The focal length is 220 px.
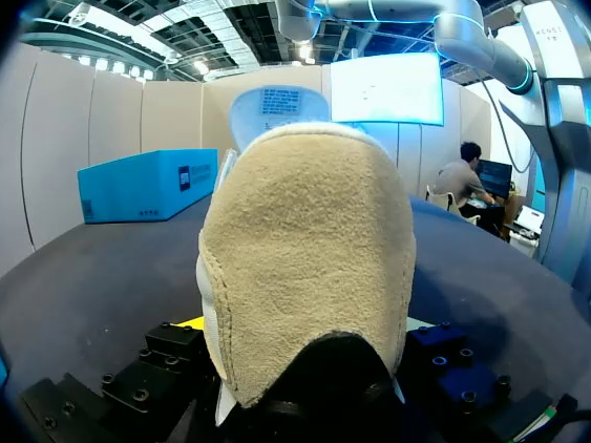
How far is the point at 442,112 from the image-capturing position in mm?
1284

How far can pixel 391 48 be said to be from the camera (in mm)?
2889

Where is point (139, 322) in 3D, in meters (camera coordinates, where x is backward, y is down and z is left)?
(-0.133, 0.080, 0.129)

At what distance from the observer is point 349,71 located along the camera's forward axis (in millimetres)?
1679

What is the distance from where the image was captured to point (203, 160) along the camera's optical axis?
0.576m

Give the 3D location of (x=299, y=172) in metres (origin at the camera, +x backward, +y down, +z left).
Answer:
(-0.054, -0.012, -0.001)

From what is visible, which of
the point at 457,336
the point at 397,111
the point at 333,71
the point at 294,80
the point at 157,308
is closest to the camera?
the point at 457,336

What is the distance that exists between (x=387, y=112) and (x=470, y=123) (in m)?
1.268

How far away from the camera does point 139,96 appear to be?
5.725 feet

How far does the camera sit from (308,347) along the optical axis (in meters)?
0.050

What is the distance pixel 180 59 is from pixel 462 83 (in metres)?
6.123

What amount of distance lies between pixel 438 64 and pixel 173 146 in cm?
285.9

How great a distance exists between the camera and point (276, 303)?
5.4cm

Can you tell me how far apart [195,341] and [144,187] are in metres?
0.422

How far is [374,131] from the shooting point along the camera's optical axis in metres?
2.039

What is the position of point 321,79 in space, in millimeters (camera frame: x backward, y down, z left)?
(-2014, -1526, -259)

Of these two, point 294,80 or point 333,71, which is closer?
point 333,71

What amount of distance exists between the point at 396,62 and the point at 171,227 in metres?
1.992

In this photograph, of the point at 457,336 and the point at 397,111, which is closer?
the point at 457,336

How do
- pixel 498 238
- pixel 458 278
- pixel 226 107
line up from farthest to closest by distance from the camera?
pixel 226 107
pixel 498 238
pixel 458 278

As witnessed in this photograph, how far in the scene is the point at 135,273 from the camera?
0.204m

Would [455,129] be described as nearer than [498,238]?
No

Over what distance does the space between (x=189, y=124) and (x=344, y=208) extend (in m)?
2.943
